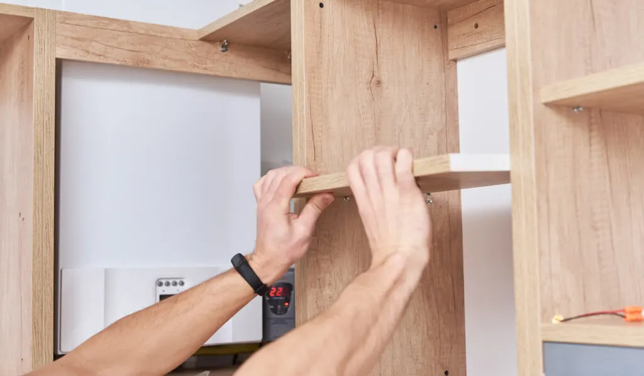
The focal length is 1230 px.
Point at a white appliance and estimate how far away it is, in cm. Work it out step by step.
Pixel: (150, 190)
Edge pixels: (122, 317), (176, 74)
Span in pixels = √((176 − 122)² + (317 − 74)²) = 249 px
Real span ≈ 46.6 cm
Distance = focal length × real span ÷ span in pixels = 1230 × 46.6 ÷ 249 = 230.2 cm
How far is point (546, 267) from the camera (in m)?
1.538
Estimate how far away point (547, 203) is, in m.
1.541
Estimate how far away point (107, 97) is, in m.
2.291
